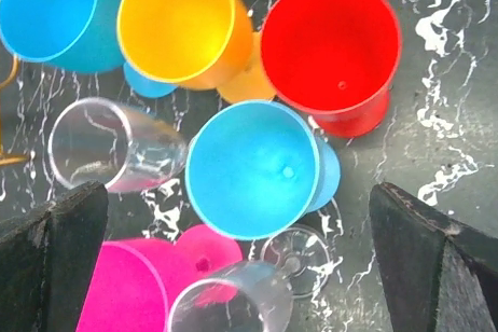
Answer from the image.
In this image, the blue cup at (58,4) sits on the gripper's left.
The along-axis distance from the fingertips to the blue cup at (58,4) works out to twenty-four centimetres.
